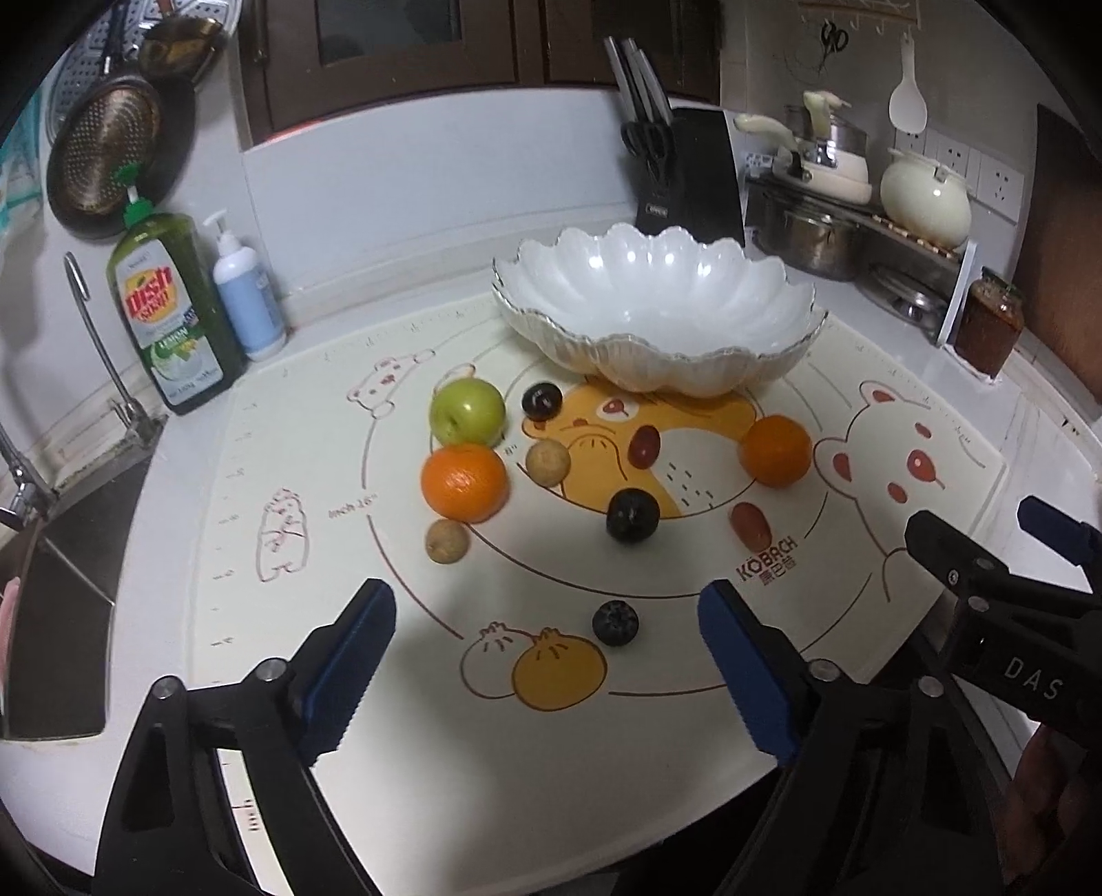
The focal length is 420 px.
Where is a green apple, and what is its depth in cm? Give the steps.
Position in the image: (469, 413)
Endpoints: (429, 410), (505, 413)
Span in pixels = sqrt((505 - 429)^2 + (413 - 410)^2) = 76 px
Real span: about 4.7 cm
Distance = focal length * real span / span in pixels = 420 * 4.7 / 76 = 26.0 cm
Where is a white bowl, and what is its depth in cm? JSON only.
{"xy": [689, 345], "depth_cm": 35.0}
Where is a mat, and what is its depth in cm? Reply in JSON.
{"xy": [855, 557], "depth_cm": 20.0}
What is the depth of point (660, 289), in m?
0.416
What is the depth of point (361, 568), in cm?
21.8
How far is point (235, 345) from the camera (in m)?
0.375
